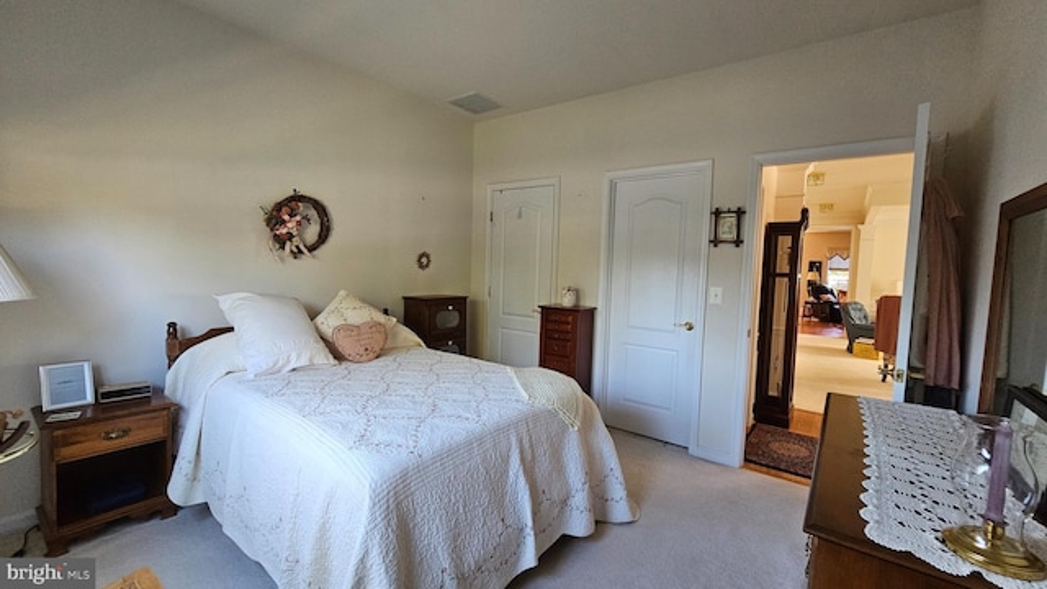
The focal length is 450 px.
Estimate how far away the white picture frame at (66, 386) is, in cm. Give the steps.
Edge pixels: (40, 388), (94, 382)
Actual span: about 25.6 cm
Span in pixels = sqrt((94 - 40)^2 + (388 - 382)^2) = 54 px
Distance from the camera = focal length * actual span / span in pixels = 450 * 25.6 / 54 = 213.3 cm
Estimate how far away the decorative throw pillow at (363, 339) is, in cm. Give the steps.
Edge pixels: (331, 339), (387, 339)
Actual span: about 34.9 cm
Span in pixels = 387 - 331 = 56 px
Distance from the camera = focal length * actual span / span in pixels = 450 * 34.9 / 56 = 280.4 cm
